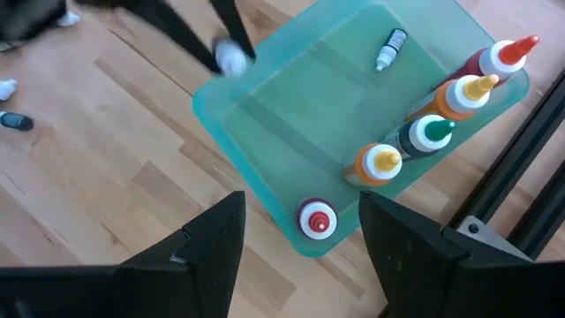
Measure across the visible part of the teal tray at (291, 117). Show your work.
Actual size: about 31.5 cm
Opposite edges: (248, 181), (468, 16)
Size in pixels = sqrt((468 - 248)^2 + (181 - 16)^2) = 275 px
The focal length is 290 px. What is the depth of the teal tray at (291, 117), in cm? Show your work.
Distance from the camera = focal length * actual size / size in pixels = 290 * 31.5 / 275 = 33.2 cm
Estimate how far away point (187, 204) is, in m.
0.32
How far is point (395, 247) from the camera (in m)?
0.09
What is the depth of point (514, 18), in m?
0.32
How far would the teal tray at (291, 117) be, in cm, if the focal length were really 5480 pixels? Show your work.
Distance from the camera = focal length * actual size / size in pixels = 5480 * 31.5 / 275 = 627.7 cm
